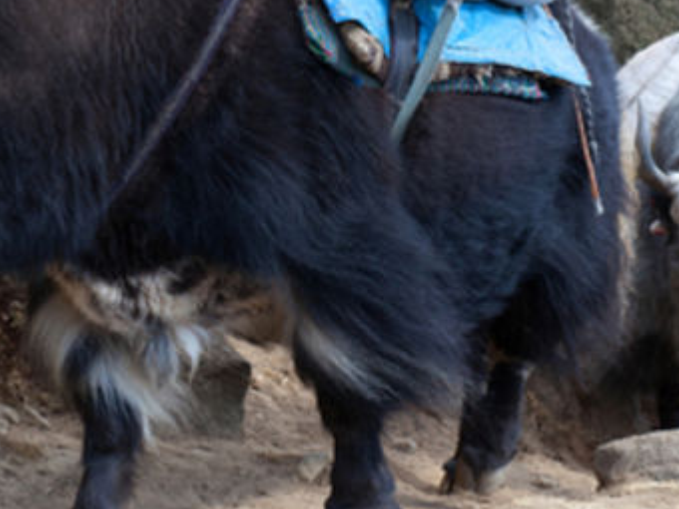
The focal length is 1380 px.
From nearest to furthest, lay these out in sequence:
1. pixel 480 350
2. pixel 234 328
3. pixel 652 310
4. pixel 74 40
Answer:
pixel 74 40 < pixel 234 328 < pixel 480 350 < pixel 652 310

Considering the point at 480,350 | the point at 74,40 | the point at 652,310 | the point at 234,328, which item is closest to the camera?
the point at 74,40

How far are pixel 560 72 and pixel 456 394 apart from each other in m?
0.83

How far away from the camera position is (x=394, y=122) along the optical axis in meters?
3.01

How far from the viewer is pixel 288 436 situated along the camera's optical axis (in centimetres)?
424

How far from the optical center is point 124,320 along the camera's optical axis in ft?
9.79

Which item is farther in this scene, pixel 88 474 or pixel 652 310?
pixel 652 310

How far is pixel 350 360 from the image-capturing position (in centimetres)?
301

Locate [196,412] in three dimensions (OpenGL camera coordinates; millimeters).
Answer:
(-417, -457, -4047)

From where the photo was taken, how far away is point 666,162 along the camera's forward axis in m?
4.79

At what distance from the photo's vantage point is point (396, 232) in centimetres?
299

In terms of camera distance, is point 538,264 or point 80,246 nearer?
point 80,246

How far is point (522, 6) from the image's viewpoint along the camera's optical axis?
11.3ft

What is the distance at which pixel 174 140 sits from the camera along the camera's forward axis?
9.18 ft

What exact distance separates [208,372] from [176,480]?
0.49 meters

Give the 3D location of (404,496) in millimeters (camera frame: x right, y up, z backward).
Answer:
(176, -657, -3839)

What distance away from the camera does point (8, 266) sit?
2774mm

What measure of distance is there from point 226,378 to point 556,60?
4.55 ft

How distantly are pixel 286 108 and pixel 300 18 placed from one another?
20 cm

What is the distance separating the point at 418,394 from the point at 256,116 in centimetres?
76

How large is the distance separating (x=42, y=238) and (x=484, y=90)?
3.76 feet

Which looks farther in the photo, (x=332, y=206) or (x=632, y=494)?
(x=632, y=494)

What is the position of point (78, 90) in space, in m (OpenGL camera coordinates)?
(-0.52, 0.32, -2.70)
